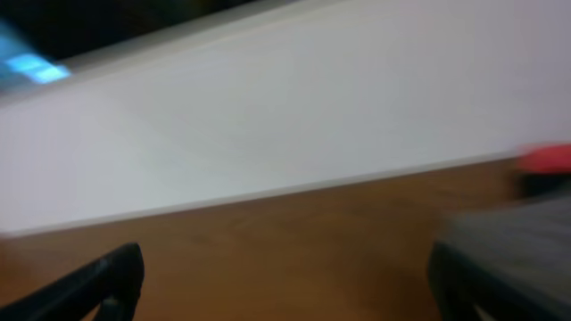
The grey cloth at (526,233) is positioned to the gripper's right.
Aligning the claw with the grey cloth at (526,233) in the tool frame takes 32.3 cm right and 17.7 cm down.
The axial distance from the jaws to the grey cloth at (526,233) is 23.7 cm.
